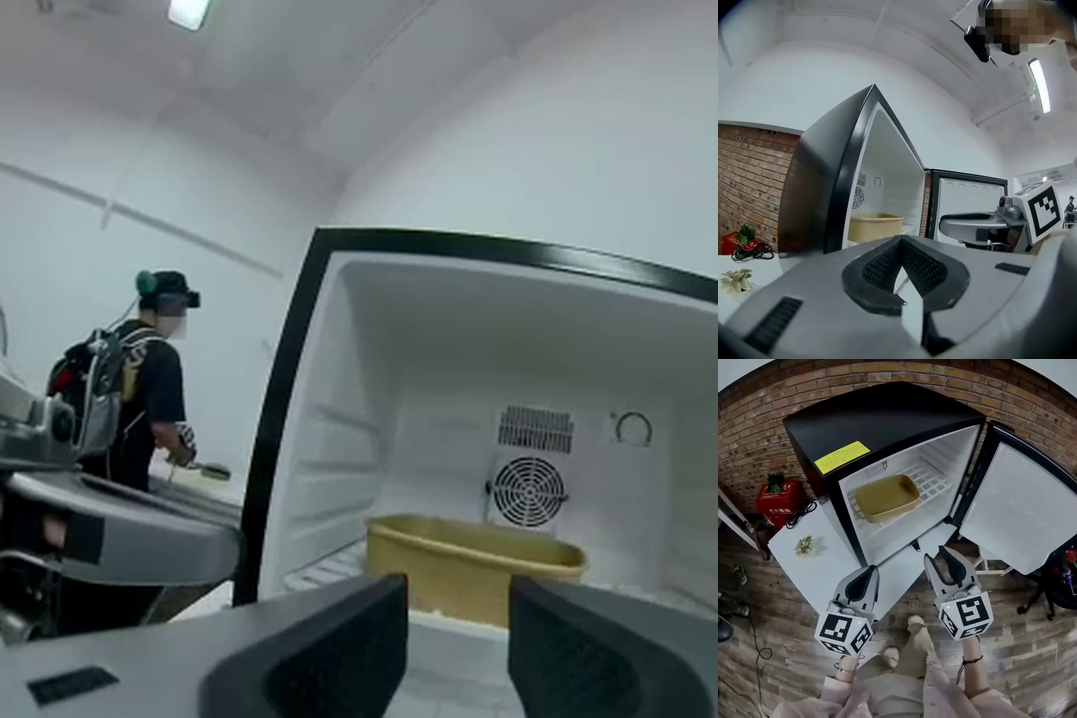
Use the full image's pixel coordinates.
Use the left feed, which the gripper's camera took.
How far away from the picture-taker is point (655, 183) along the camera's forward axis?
2.014 feet

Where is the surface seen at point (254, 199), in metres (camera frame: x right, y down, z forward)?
(-0.806, -1.177, 2.574)

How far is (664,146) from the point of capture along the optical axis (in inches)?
23.98

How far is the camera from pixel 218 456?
88.11 inches

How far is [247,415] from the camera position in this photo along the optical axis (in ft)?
7.70

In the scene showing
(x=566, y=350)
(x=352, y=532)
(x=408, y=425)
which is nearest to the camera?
(x=566, y=350)

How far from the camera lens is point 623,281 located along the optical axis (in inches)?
7.25

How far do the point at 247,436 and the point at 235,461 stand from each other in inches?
7.12

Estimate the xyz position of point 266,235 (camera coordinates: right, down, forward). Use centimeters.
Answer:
(-69.9, -89.6, 258.0)

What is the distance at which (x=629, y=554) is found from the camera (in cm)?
26.7

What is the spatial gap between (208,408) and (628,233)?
7.765 feet

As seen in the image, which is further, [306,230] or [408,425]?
[306,230]

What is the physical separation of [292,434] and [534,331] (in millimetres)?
211

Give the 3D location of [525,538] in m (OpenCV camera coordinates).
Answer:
(0.140, 0.158, 0.249)

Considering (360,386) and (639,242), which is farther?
(639,242)

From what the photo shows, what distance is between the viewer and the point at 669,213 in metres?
0.57

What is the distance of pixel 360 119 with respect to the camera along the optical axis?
2.23m

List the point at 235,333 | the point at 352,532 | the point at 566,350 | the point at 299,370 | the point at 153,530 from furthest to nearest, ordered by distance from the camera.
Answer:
the point at 235,333 → the point at 352,532 → the point at 566,350 → the point at 299,370 → the point at 153,530

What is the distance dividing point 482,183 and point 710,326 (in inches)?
49.96

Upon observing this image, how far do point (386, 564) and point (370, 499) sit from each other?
156mm

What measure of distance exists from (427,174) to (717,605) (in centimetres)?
189.8

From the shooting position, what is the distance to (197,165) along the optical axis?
239.0cm

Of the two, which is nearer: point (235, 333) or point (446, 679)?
point (446, 679)
